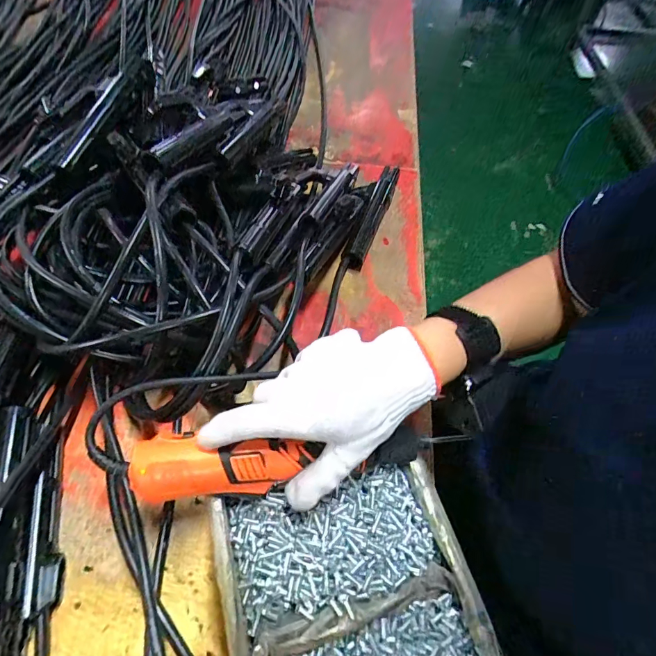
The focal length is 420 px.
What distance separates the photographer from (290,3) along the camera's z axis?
96.2cm

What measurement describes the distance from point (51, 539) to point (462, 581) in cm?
33.9

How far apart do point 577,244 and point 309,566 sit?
34.3 cm

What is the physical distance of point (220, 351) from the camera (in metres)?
0.383

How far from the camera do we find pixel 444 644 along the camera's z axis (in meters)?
0.310

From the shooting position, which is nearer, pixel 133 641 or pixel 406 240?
pixel 133 641

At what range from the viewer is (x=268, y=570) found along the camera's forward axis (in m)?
0.323

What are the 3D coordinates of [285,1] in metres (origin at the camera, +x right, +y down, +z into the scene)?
(-0.096, -0.749, 0.963)

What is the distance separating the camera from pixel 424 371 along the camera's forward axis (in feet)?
1.011

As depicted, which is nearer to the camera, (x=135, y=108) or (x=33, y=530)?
(x=33, y=530)

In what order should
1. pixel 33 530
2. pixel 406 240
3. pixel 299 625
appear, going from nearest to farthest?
pixel 299 625
pixel 33 530
pixel 406 240

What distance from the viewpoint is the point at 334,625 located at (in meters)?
0.306

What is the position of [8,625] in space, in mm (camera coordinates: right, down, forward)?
(-232, 216, 306)

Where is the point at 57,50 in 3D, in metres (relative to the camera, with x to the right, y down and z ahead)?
(-0.506, -0.519, 0.786)

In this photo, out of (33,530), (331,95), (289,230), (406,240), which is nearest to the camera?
(33,530)

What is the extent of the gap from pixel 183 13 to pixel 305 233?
0.812m

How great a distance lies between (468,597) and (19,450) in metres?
0.388

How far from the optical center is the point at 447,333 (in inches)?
13.23

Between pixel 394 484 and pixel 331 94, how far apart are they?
71.4cm

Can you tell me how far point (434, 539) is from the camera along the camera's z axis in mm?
345

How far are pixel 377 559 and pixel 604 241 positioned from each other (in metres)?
0.315

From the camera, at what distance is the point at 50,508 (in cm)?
36.8
